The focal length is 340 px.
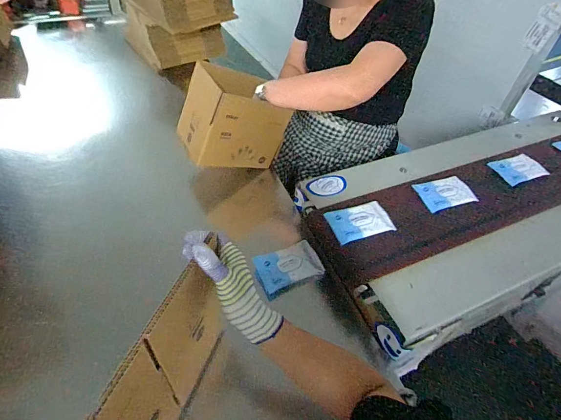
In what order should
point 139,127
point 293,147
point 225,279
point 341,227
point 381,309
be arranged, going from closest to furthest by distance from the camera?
point 225,279
point 381,309
point 341,227
point 293,147
point 139,127

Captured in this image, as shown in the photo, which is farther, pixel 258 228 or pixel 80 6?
pixel 80 6

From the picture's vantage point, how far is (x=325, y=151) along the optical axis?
3.747 feet

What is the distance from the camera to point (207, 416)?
0.71 m

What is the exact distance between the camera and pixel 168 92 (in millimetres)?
1657

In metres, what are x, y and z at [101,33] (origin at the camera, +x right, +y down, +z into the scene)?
(-1.147, -1.128, 2.167)

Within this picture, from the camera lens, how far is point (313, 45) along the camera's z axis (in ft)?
3.61

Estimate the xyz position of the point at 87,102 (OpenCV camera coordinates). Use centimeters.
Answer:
(-131.1, -73.1, 229.6)

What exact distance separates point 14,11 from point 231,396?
242.9 centimetres

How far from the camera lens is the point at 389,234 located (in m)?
0.81

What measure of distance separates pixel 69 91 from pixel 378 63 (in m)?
2.18

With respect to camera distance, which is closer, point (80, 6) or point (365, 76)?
point (365, 76)

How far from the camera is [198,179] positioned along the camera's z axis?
1.05 metres

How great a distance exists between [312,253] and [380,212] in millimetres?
190

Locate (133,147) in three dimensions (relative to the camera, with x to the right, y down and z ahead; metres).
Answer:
(-0.850, -0.363, 1.958)

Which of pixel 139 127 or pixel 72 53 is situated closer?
pixel 139 127

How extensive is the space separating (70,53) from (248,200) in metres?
1.89

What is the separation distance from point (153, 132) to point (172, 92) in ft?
1.17

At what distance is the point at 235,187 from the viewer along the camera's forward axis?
1.05 meters

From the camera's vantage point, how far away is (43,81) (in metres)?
2.08

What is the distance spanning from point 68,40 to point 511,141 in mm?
2476

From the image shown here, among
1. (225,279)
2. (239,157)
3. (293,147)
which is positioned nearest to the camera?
(225,279)

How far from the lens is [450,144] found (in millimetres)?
1391
